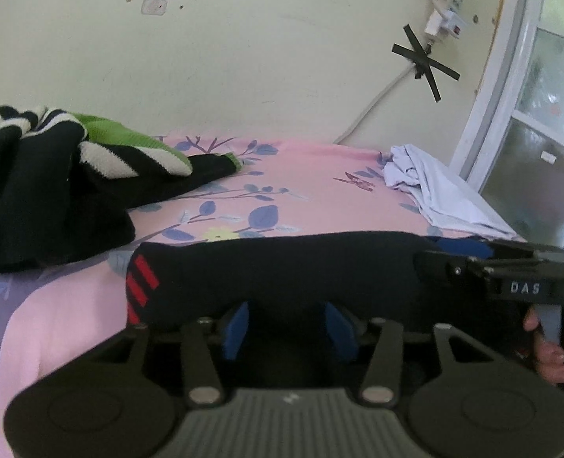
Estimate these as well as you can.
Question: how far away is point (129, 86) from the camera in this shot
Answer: 34.6 cm

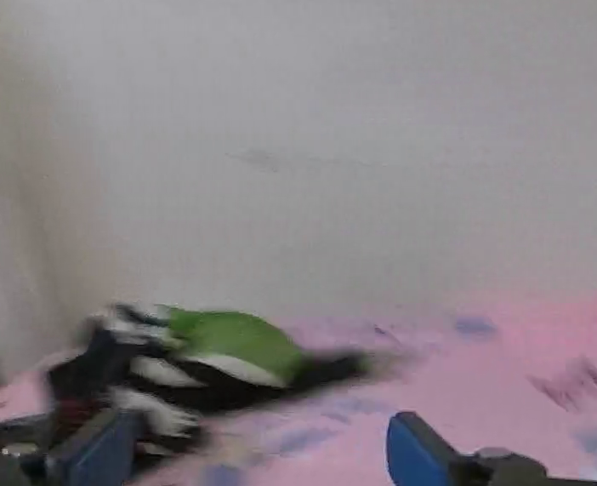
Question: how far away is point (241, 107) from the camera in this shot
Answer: 68.7 cm

